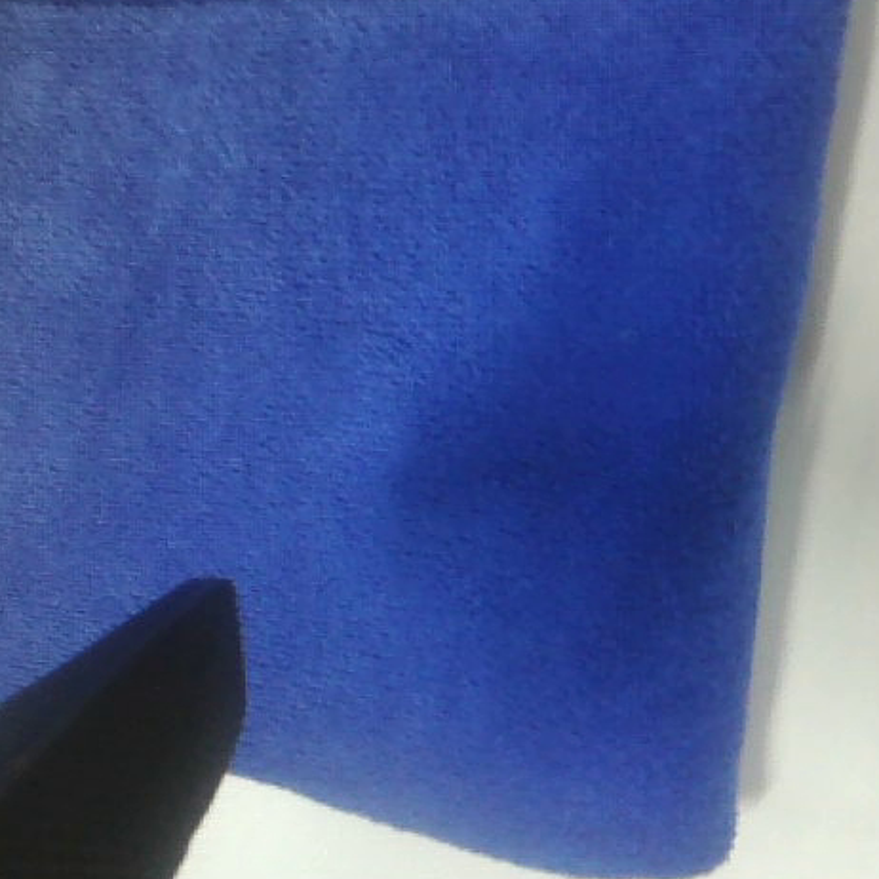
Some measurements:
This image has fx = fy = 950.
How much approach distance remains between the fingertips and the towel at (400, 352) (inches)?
Approx. 1.3 inches.
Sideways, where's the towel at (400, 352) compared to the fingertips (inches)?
For the towel at (400, 352): 1.0 inches to the left.
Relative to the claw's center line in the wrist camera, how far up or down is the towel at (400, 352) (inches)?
It's 1.1 inches up.
